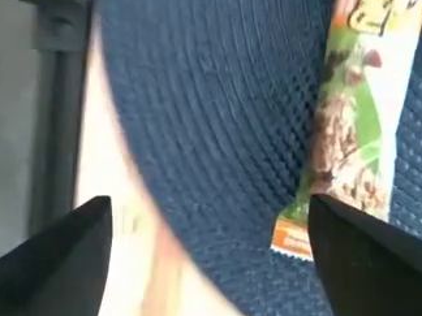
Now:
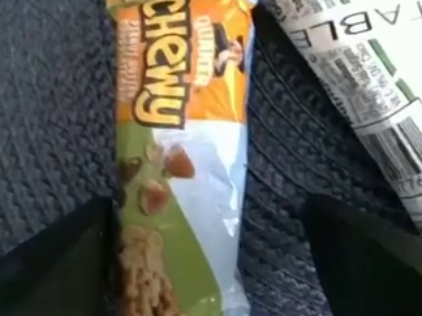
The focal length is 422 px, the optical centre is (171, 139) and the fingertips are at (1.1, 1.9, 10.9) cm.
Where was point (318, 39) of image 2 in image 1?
out of view
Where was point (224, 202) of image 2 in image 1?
[396, 87]
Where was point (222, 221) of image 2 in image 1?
[392, 98]
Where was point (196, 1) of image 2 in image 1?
out of view
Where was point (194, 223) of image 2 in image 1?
[375, 96]
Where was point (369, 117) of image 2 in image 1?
out of view
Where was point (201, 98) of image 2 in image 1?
[397, 19]
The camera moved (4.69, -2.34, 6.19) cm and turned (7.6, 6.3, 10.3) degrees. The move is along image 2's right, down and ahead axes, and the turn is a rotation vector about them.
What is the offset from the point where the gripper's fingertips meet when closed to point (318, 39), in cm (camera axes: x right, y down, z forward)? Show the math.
Match in image 1: out of view, so can't triangulate
Depth by eye ≈ 9.7 cm
Right of the camera = (x - centre x) · depth / focal length = (318 - 171) · 9.7 / 422 = 3.4 cm
Down from the camera = (y - centre y) · depth / focal length = (39 - 139) · 9.7 / 422 = -2.3 cm
Offset = (right, down, depth) - fingertips = (3.4, -2.3, 9.7) - (1.1, 1.9, 10.9) = (2.3, -4.2, -1.2) cm
If I closed now, would that point be between the fingertips? no
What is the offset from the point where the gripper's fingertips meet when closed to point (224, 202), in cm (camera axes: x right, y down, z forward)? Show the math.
Match in image 1: (396, 87)
Lens distortion: small
Corrected for the turn = (396, 87) rotated by (-7.6, -6.3, -10.3) degrees = (330, 111)
Disparity in x = 330 - 224 = 106 px
Pixels from centre = 330 - 171 = 159 px
Depth = (focal length · move right - pixels from centre · move ahead) / disparity = (422 · 4.69 - 159 · 6.19) / 106 = (1979.18 - 984.21) / 106 = 994.97 / 106 = 9.4 cm
Right of the camera = (x - centre x) · depth / focal length = (224 - 171) · 9.4 / 422 = 1.2 cm
Down from the camera = (y - centre y) · depth / focal length = (202 - 139) · 9.4 / 422 = 1.4 cm
Offset = (right, down, depth) - fingertips = (1.2, 1.4, 9.4) - (1.1, 1.9, 10.9) = (0.1, -0.5, -1.5) cm
If I closed now, would that point be between the fingertips? yes
